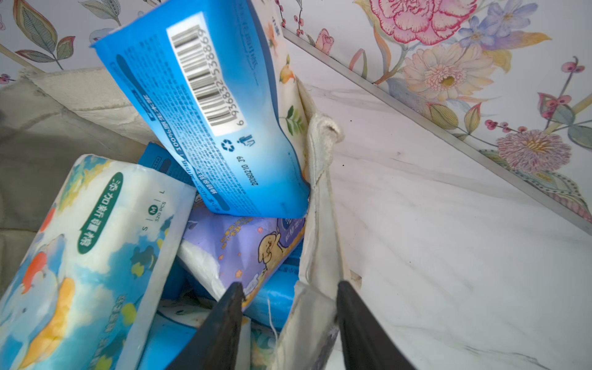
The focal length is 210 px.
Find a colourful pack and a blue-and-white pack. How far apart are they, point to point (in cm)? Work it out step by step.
Colourful pack: pixel (81, 298), depth ≈ 11.0 cm
Blue-and-white pack: pixel (198, 62), depth ≈ 8.9 cm
Offset across the image ≈ 12.9 cm
Depth offset = 11.0 − 8.9 = 2.1 cm
Straight-line distance = √(offset across the image² + depth offset²) = √(12.9² + 2.1²) = 13.1 cm
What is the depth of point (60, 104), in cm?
16.7
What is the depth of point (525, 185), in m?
0.380
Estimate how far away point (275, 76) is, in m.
0.107
